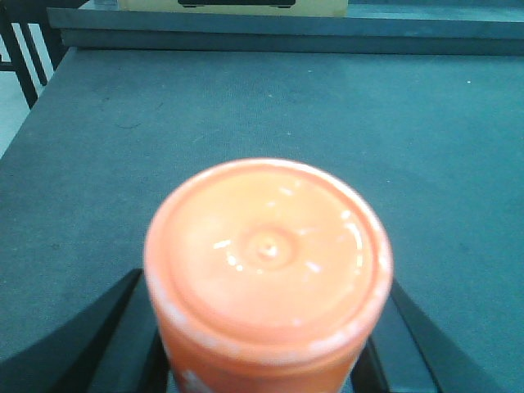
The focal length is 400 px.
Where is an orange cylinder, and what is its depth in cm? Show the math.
Location: (268, 259)
Endpoints: (146, 275), (391, 275)
Apparent span = 391 - 146 = 245 px
Physical span ~ 5.0 cm
Distance = focal length * physical span / apparent span = 400 * 5.0 / 245 = 8.2 cm
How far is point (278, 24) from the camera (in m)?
0.798
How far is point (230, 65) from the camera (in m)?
0.795
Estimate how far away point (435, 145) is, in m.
0.639
